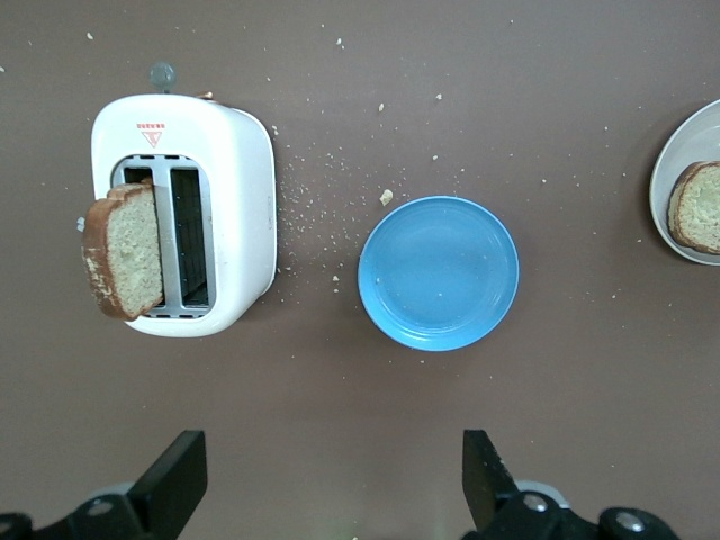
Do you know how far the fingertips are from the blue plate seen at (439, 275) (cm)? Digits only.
40.9
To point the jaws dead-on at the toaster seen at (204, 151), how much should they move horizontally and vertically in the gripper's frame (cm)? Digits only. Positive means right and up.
(-12.7, 14.9)
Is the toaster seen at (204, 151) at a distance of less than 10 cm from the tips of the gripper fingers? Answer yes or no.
No.
